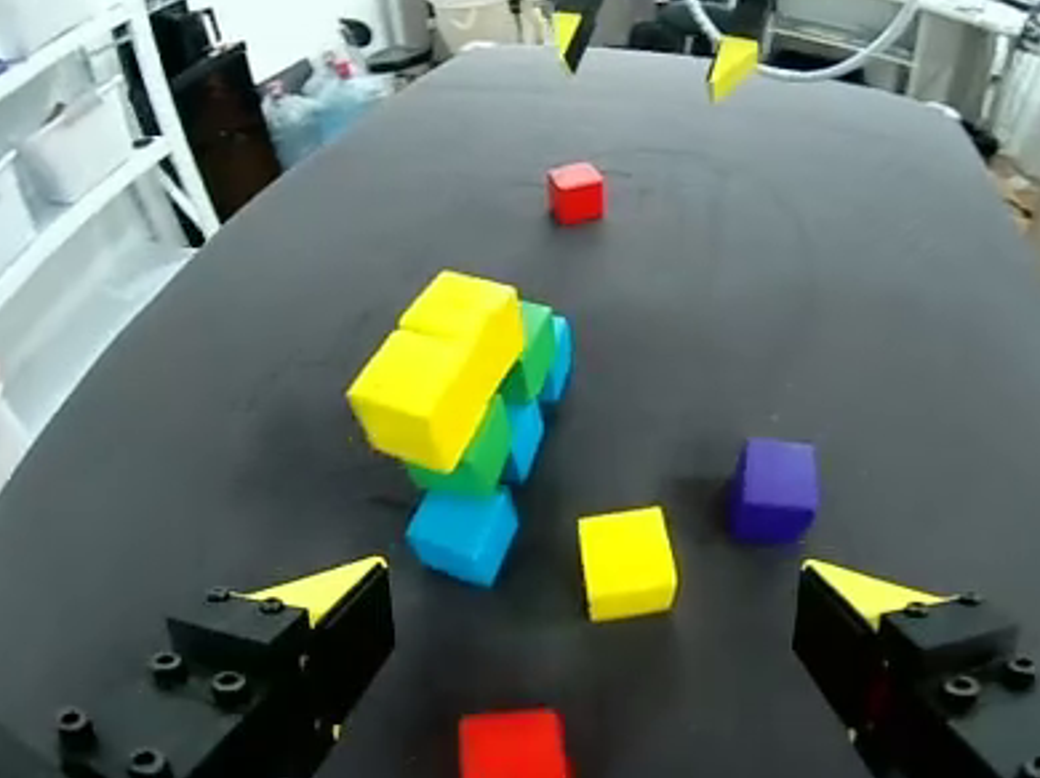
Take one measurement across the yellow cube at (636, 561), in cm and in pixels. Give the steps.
Physical size ≈ 3.0 cm
Edges: (584, 571), (671, 556)
Size in pixels = √((671 - 584)² + (571 - 556)²) = 88 px
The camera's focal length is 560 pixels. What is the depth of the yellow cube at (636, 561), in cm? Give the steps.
Distance = focal length × physical size / size in pixels = 560 × 3.0 / 88 = 19.1 cm
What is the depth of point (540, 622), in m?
0.197
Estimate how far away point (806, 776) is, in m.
0.149
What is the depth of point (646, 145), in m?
0.467
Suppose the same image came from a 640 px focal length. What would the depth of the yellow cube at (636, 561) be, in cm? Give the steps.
Distance = focal length × physical size / size in pixels = 640 × 3.0 / 88 = 21.8 cm
